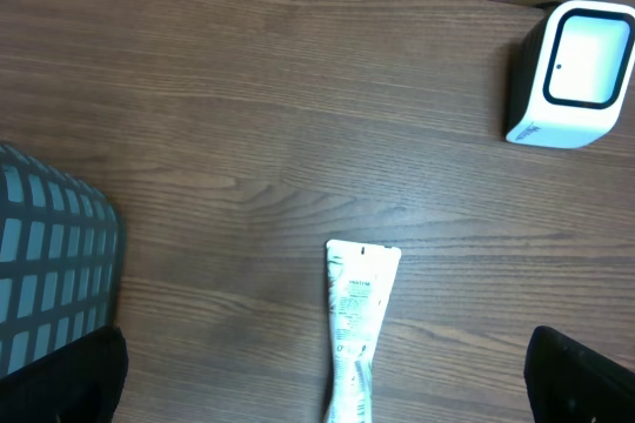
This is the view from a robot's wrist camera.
**What left-right shift would put the TCP in line with the white tube in centimeters? Format: JSON Use signs: + is right.**
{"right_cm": 4.2}

**What forward advance puts the fingertips level with the white tube in centimeters? Format: JSON**
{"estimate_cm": 25.9}

